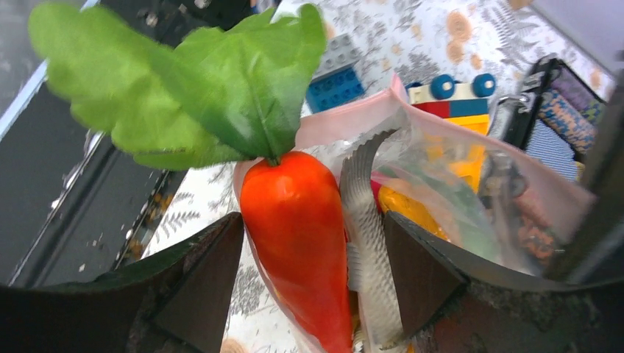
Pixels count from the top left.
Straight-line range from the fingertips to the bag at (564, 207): 3.7 inches.
